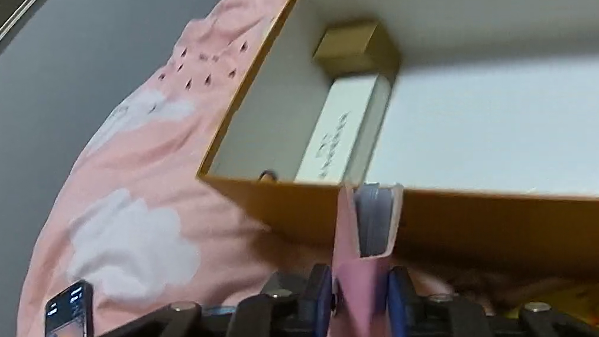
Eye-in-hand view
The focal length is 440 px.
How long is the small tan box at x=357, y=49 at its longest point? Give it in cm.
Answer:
Estimated 8.0 cm.
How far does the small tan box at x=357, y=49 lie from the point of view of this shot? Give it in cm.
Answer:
Looks like 39.5 cm.
